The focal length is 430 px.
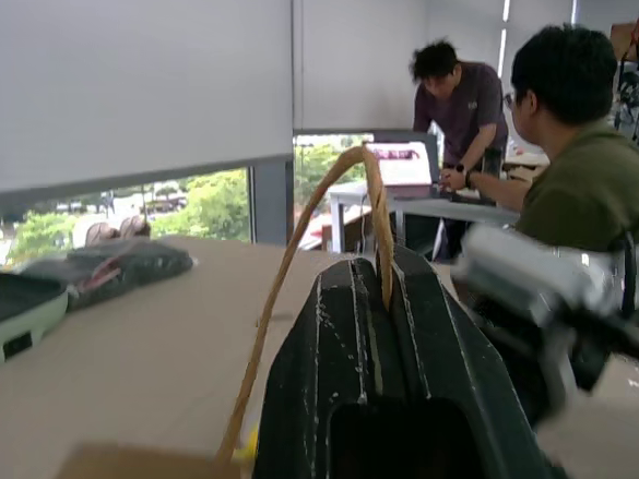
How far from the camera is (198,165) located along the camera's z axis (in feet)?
3.921

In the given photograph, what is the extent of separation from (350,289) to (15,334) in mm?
477

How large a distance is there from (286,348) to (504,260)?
14.8cm

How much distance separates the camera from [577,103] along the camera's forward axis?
0.897 metres

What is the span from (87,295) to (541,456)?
0.570 meters

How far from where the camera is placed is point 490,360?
6.1 cm

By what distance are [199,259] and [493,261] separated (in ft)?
2.007

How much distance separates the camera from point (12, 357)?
16.96 inches

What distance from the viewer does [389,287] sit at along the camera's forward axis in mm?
73

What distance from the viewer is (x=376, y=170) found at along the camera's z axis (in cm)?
8.1

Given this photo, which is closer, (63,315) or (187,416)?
(187,416)

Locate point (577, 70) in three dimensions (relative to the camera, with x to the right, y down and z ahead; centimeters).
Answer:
(53.9, -35.5, 88.5)

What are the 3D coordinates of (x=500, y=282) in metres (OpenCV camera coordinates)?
(0.080, 0.019, 0.187)

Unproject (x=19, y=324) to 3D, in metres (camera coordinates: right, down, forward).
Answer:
(-0.299, 0.085, 0.431)

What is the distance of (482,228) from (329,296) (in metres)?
0.143

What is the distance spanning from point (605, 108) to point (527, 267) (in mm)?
939

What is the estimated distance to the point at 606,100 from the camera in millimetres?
900

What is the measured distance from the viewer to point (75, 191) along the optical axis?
0.892 meters

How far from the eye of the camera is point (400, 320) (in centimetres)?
6.6
